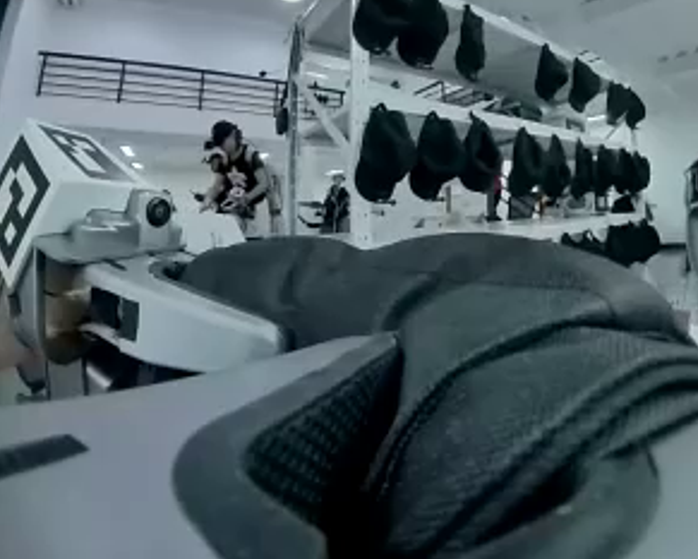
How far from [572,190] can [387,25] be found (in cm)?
112.1

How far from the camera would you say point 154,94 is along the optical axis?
570.9 cm

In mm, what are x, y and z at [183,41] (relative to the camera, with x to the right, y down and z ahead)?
(-3159, -3898, 5402)

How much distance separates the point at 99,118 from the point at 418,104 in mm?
6755

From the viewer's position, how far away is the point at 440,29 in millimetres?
871

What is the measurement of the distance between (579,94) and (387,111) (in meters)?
1.145

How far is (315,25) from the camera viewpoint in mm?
1186

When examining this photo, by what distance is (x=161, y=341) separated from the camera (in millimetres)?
154

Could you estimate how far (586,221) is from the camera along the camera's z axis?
4.668ft

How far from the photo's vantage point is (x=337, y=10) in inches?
40.70

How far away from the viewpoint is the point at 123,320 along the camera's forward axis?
0.516ft

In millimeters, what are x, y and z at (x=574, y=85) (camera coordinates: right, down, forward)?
(1049, -866, 1299)

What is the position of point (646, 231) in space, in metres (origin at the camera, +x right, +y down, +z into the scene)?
(1.641, -0.163, 1.609)

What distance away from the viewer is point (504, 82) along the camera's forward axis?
1.656 m

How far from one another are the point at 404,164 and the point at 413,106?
22.3 cm

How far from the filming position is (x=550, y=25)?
2363 millimetres
